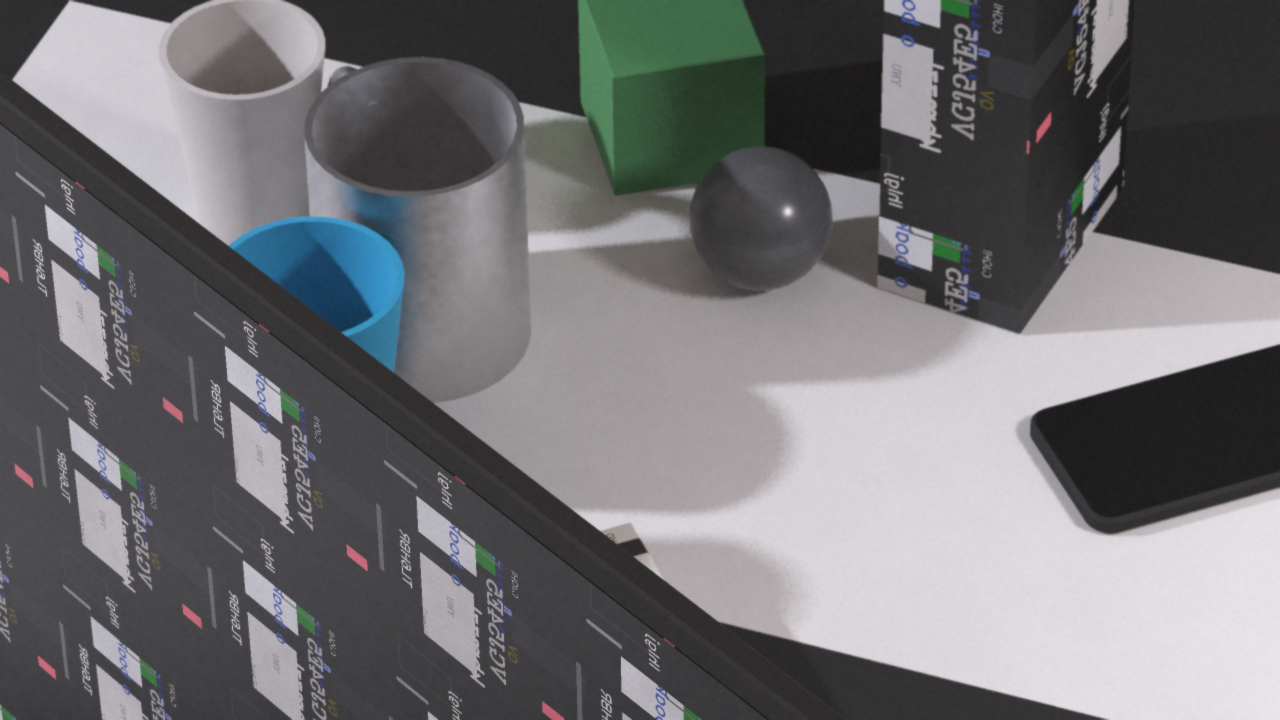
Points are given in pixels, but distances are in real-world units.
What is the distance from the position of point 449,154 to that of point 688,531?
187 millimetres

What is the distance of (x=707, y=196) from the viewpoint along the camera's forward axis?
209.3 cm

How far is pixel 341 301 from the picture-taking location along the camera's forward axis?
80.12 inches

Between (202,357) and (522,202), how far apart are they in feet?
2.076

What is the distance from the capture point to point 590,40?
2.161 meters

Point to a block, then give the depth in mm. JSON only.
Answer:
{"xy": [669, 87], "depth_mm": 2133}

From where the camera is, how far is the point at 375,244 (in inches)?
79.10

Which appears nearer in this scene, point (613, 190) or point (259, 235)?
point (259, 235)

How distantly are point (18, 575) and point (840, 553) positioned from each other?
49.9 centimetres

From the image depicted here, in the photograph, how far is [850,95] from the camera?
221.3 centimetres

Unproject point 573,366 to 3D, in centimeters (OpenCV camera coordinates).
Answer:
(-2.6, 0.3, 208.8)

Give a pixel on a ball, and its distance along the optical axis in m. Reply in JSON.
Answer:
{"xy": [760, 218], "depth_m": 2.081}

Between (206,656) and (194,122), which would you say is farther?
(194,122)

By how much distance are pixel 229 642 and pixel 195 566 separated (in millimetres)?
24

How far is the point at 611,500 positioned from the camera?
79.98 inches

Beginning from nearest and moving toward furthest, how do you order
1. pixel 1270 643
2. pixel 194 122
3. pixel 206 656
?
pixel 206 656
pixel 1270 643
pixel 194 122

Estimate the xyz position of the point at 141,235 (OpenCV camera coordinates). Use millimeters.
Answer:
(-132, -33, 1415)

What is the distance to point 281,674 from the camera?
1474 millimetres

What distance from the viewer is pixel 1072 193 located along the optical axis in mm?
2104
